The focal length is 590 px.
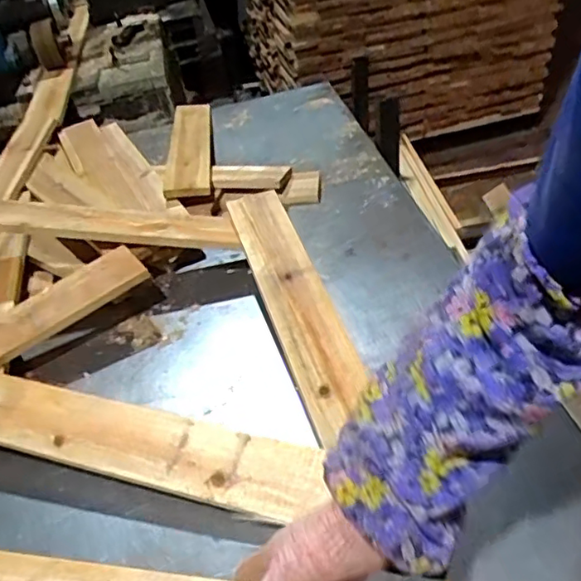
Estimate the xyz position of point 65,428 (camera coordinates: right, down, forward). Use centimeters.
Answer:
(-25.3, 15.6, 65.7)

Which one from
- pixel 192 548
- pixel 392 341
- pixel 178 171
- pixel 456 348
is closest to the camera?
pixel 456 348

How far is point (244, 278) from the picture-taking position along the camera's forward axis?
0.906 meters

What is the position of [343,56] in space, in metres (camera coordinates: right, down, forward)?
(0.184, -0.810, 2.076)

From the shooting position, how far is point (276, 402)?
717mm

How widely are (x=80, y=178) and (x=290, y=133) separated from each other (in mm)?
452

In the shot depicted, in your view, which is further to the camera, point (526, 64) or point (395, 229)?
point (526, 64)

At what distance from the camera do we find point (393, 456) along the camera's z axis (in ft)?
1.417

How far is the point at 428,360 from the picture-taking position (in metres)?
0.419

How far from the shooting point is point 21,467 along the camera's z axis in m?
0.676

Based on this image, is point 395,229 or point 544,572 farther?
point 395,229

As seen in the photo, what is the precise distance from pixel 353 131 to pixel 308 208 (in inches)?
11.19

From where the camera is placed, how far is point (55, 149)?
1189 mm

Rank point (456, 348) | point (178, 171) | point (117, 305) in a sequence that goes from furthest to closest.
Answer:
1. point (178, 171)
2. point (117, 305)
3. point (456, 348)

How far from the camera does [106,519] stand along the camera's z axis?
615 mm

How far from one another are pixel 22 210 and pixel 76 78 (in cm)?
74.9

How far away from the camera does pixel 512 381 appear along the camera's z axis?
0.391m

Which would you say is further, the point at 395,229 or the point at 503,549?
the point at 395,229

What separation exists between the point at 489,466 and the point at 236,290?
53.0 cm

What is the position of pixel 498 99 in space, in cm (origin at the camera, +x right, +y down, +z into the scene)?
(79.8, -73.4, 229.9)

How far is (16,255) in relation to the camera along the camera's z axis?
0.928 m

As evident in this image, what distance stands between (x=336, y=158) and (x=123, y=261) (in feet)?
1.631

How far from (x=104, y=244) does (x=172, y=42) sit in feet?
4.303
